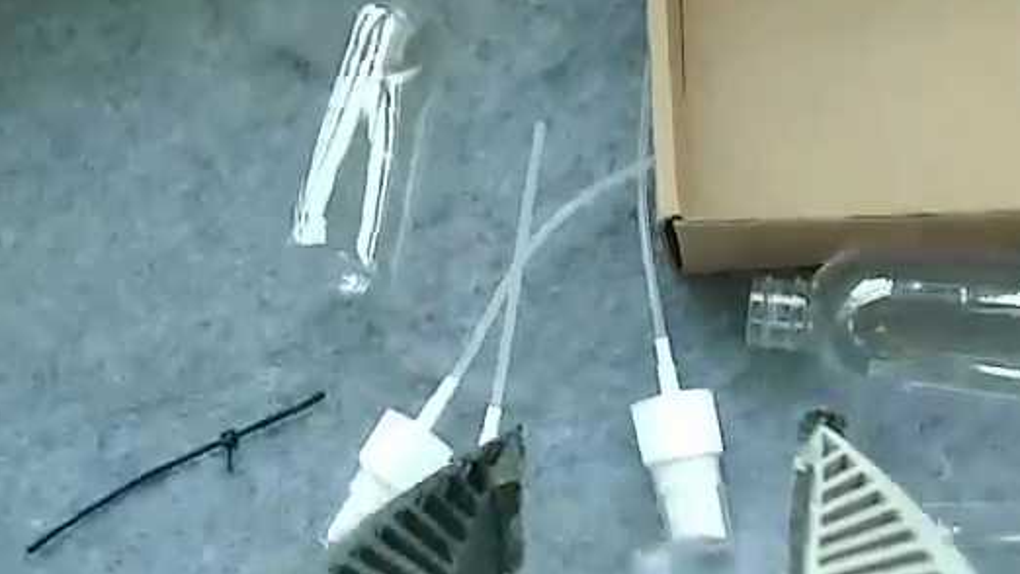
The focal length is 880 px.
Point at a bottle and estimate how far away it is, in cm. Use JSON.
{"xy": [991, 325], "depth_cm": 21.0}
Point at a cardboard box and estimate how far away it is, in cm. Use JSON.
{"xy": [909, 47], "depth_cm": 26.2}
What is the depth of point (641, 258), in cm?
26.4
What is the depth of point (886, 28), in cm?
26.6
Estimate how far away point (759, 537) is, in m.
0.23
